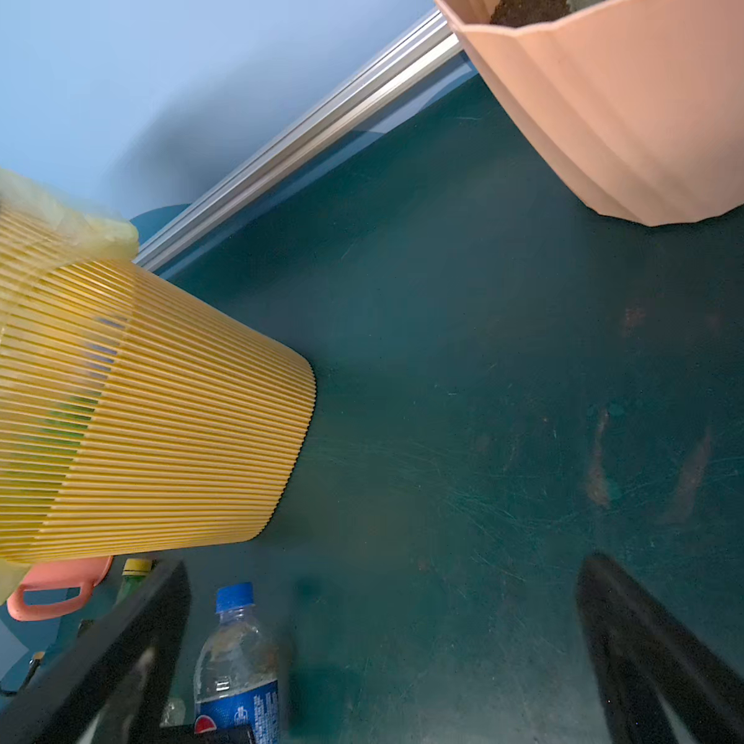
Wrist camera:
Question: Distance from the jaw tips to the peach flower pot at x=671, y=101 along the approach axis (cm)? Use a full sentence.
Answer: Looking down the gripper's axis, the fingertips are behind the peach flower pot at x=671, y=101 by 13.5 cm.

Question: How far across, left or right, is the peach flower pot at x=671, y=101 from the jaws (cm)? Use a full sentence.
Answer: Measured sideways from the fingers, the position of the peach flower pot at x=671, y=101 is 12.8 cm to the right.

